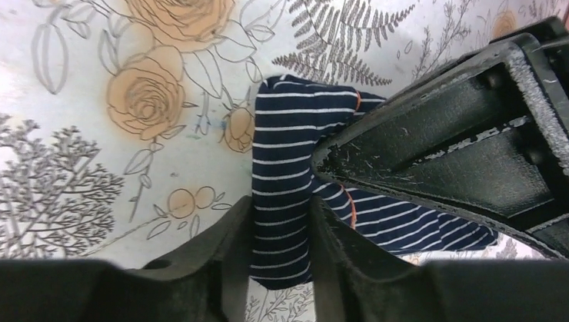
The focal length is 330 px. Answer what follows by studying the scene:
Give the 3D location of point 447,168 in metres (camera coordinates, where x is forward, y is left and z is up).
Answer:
(0.128, -0.063, -0.003)

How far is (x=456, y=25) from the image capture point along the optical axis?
0.210m

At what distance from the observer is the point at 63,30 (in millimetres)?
101

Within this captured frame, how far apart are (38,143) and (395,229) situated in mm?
174

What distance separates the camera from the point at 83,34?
0.104 m

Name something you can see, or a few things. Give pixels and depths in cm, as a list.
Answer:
- underwear (283, 136): 14.1 cm

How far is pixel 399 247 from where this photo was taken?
0.654 ft

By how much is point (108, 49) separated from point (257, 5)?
0.060 meters

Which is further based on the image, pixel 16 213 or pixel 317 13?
pixel 317 13

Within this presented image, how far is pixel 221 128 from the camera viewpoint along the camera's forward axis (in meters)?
0.137

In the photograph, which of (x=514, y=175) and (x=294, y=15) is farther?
(x=294, y=15)

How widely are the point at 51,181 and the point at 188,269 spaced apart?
0.230 ft

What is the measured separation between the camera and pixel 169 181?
129 mm

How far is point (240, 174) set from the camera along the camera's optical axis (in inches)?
5.77

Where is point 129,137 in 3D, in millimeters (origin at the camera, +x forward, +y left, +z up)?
(118, 55, 9)

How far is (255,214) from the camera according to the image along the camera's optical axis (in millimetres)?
141

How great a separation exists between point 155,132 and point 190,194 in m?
0.029

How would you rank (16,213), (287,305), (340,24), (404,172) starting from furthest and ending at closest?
(287,305) → (340,24) → (404,172) → (16,213)
